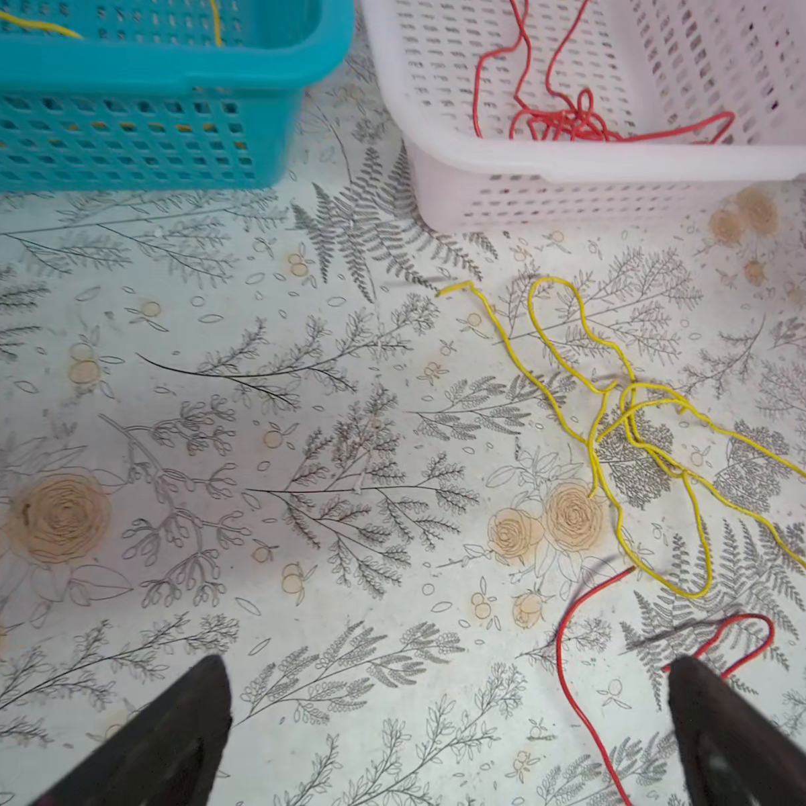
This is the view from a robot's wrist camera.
gripper right or left of the white basket seen at <670, 60>?
left

gripper goes 0.2 m forward, fingertips short of the white basket seen at <670, 60>? (Y/N)
Y

